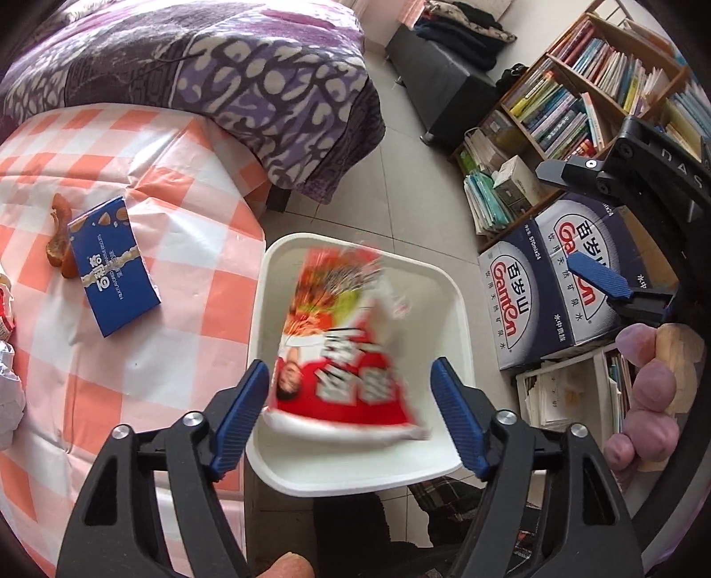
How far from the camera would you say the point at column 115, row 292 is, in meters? The point at column 115, row 292 sits about 0.142 m away.
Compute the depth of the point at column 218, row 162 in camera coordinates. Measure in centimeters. Its depth is about 26.7 cm.
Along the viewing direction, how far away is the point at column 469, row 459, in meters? 0.067 m.
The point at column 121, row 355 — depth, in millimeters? The camera is 145 mm from the point at column 121, row 355.
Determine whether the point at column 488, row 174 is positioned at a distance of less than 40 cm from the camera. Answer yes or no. no
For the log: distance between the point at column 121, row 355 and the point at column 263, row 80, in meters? I get 0.365 m.
